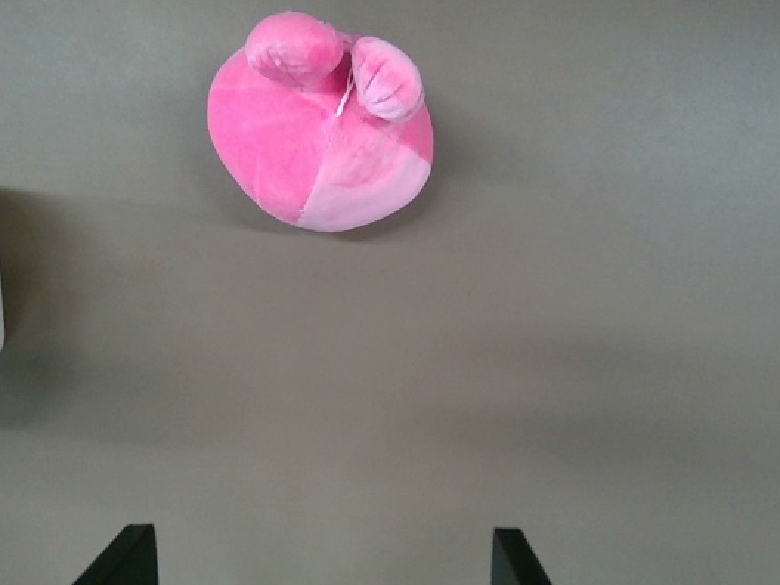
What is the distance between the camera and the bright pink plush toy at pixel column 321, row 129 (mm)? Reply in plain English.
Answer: The camera sees the bright pink plush toy at pixel column 321, row 129 at a depth of 390 mm.
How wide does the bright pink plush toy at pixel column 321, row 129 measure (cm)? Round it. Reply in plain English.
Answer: The bright pink plush toy at pixel column 321, row 129 is approximately 18 cm in width.
